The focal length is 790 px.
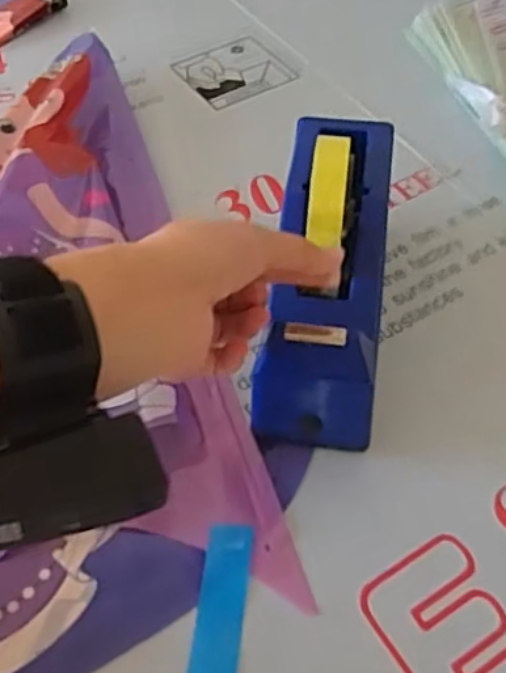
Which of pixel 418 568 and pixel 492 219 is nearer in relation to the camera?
pixel 418 568

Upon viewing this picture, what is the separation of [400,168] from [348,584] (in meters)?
0.35

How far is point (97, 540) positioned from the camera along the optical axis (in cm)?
44.5

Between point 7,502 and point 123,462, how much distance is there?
0.04 metres

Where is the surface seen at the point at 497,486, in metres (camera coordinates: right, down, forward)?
(0.140, 0.086, 0.459)

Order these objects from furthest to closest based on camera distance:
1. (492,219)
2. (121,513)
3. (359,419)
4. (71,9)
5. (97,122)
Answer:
(71,9), (97,122), (492,219), (359,419), (121,513)

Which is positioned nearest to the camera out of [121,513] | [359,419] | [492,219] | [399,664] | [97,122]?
[121,513]

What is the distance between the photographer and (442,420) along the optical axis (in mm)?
488

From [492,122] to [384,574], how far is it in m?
0.38

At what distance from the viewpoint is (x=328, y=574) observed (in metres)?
0.43

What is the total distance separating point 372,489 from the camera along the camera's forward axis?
1.507 ft

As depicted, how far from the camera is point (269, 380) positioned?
43.1cm

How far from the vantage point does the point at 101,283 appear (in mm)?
287

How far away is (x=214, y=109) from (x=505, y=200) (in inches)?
10.70

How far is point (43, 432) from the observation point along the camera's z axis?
0.27 meters

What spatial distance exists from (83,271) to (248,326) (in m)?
0.13

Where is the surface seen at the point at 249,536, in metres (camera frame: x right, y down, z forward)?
(-0.002, 0.110, 0.440)

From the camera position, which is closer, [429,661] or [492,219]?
[429,661]

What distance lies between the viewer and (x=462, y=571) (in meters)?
0.43

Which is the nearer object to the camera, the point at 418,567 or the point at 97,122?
the point at 418,567

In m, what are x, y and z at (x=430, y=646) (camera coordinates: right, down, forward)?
(0.089, 0.155, 0.404)

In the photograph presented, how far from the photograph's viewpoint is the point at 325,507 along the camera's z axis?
0.45 metres

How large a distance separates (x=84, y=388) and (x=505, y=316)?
0.35 meters
